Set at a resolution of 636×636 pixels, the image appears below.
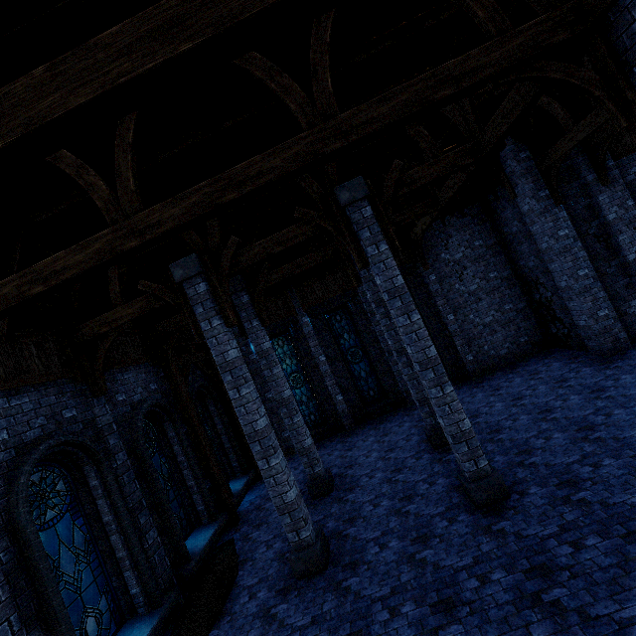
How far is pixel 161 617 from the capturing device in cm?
646

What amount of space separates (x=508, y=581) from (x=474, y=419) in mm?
6024

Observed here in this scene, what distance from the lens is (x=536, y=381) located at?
36.7 ft

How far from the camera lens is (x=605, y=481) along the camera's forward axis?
5777 mm

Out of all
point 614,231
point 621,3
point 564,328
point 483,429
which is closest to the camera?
point 621,3

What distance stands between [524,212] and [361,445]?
34.5 feet

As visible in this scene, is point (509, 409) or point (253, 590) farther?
point (509, 409)

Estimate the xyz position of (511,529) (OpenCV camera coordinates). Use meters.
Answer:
(3.43, 3.75, 5.64)

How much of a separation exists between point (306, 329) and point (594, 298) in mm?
10657

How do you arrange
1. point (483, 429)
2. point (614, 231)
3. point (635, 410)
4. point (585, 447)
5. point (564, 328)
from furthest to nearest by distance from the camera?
point (564, 328) → point (614, 231) → point (483, 429) → point (635, 410) → point (585, 447)

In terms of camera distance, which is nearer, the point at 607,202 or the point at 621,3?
the point at 621,3

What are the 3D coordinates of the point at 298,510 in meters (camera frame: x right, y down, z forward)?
(-0.41, 4.09, 6.76)

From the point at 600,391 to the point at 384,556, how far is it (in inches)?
295

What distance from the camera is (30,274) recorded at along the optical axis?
446 cm

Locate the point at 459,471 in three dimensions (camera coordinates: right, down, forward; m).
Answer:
(3.14, 3.40, 7.04)

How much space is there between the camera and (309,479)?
979 centimetres

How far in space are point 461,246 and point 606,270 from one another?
5.06m

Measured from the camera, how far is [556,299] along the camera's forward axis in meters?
12.3

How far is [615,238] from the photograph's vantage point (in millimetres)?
10664

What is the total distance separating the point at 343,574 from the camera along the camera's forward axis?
628 centimetres

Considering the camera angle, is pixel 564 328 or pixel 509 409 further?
pixel 564 328

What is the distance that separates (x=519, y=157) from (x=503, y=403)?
27.6ft

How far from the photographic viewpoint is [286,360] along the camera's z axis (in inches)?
601
